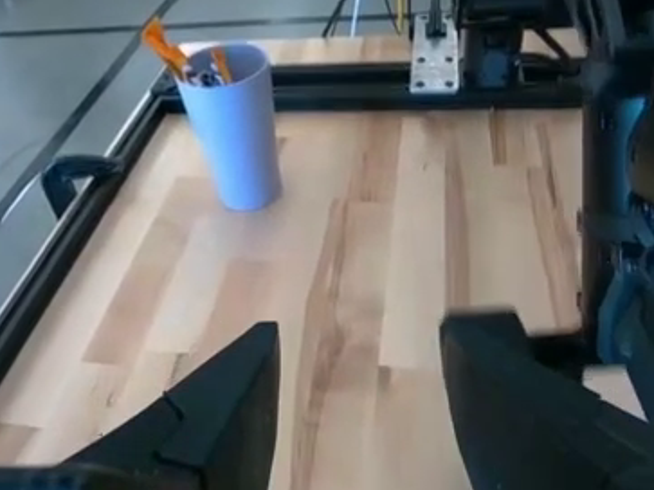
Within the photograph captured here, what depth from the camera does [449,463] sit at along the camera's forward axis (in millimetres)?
348

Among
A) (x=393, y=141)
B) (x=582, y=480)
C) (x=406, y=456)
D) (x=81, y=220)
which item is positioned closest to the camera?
(x=582, y=480)

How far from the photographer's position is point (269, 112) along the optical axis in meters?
0.483

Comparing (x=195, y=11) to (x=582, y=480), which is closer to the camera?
(x=582, y=480)

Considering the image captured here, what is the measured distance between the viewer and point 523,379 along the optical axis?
82mm

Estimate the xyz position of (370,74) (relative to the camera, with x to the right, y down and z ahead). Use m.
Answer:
(0.048, -0.191, 0.657)

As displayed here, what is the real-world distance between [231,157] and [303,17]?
99.27 inches

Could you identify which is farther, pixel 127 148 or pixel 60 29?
pixel 60 29

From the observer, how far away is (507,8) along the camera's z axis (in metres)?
0.527

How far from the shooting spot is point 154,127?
2.108ft

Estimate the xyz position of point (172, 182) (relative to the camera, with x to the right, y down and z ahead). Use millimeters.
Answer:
(-154, -62, 573)

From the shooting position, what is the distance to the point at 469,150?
0.566 metres

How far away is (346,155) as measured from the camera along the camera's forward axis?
578mm

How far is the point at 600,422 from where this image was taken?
2.73 inches

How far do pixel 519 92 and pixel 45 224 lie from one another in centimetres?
171.4

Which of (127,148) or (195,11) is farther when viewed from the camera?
(195,11)

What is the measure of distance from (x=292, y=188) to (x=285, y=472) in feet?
0.902

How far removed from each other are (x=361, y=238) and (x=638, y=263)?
0.914 ft

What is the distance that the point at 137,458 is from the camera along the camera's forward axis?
6.0 cm

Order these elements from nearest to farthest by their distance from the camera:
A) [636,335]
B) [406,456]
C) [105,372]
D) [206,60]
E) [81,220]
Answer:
1. [636,335]
2. [406,456]
3. [105,372]
4. [206,60]
5. [81,220]

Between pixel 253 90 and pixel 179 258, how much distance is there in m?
0.154

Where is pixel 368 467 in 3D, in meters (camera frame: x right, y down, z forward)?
(0.024, 0.133, 0.350)

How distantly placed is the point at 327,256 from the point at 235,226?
0.306 ft
